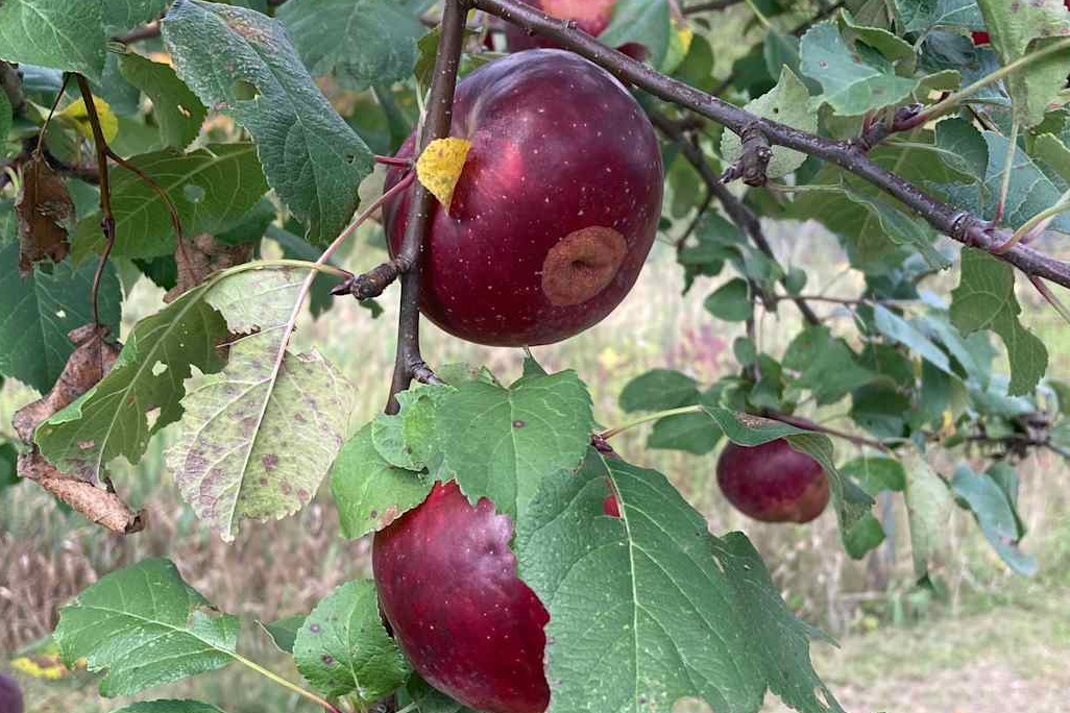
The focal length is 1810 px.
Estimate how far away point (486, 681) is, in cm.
47.0
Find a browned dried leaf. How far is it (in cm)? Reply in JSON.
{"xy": [70, 378], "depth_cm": 55.5}
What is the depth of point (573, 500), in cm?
44.0
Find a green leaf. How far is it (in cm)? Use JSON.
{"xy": [655, 624], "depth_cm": 42.6}
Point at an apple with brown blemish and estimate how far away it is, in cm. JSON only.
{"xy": [539, 204], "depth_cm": 49.5}
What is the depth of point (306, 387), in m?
0.478
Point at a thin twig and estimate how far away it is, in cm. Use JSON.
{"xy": [446, 39], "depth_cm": 49.8}
